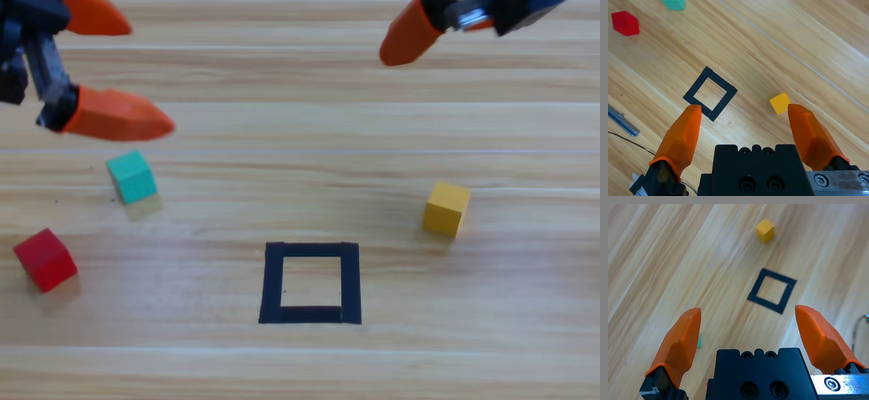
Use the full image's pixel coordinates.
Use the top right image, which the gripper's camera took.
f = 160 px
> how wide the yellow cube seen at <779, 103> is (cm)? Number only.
4
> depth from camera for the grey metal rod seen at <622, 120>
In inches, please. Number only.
16
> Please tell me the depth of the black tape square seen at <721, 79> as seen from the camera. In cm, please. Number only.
41
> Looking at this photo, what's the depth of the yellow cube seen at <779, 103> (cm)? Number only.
36
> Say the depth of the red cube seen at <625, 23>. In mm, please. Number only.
383
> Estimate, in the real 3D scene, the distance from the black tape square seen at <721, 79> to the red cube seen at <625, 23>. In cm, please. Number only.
27
